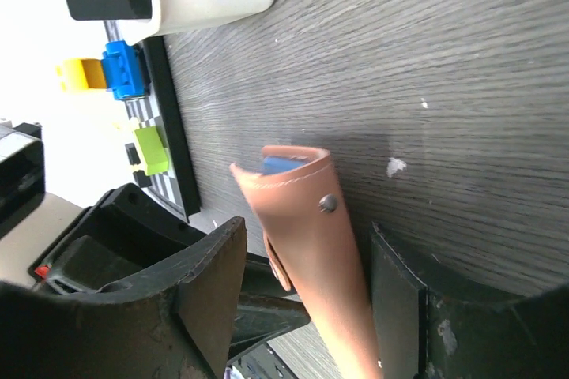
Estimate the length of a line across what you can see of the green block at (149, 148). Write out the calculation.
Actual span: about 5.5 cm
Edges: (144, 128), (157, 173)
Span in pixels = sqrt((157 - 144)^2 + (173 - 128)^2) = 47 px
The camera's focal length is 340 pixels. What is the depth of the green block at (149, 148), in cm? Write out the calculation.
Depth = focal length * actual span / span in pixels = 340 * 5.5 / 47 = 39.8 cm
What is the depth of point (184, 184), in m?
0.382
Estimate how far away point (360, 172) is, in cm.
14.9
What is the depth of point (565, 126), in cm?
8.2
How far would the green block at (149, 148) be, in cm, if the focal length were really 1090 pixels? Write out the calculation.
Depth = focal length * actual span / span in pixels = 1090 * 5.5 / 47 = 127.6 cm
